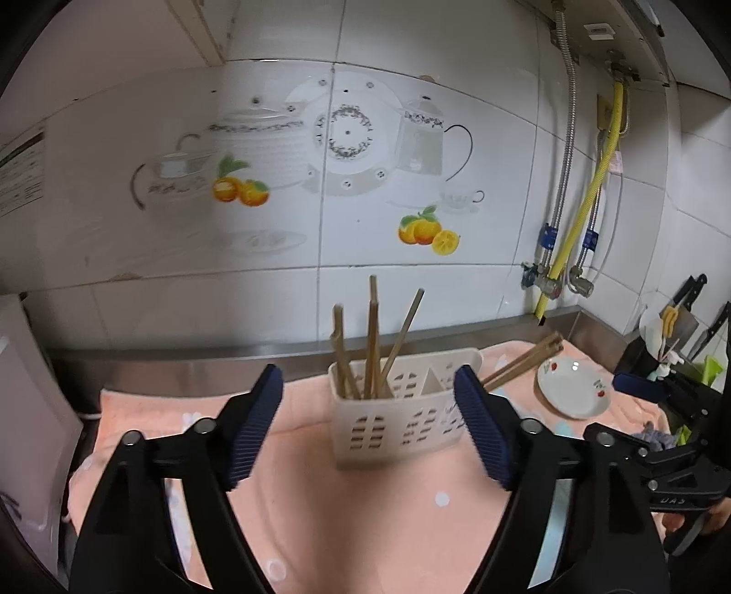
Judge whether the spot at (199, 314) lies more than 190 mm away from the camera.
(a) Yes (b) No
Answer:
(a) Yes
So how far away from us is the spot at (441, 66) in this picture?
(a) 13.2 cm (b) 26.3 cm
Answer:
(b) 26.3 cm
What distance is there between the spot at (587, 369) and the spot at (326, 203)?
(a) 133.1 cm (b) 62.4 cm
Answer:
(b) 62.4 cm
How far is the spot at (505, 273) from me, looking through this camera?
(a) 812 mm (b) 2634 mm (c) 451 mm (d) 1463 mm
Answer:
(c) 451 mm
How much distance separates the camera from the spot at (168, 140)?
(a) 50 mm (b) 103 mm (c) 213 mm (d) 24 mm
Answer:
(c) 213 mm
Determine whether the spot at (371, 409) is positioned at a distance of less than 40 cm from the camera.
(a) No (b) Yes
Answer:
(b) Yes
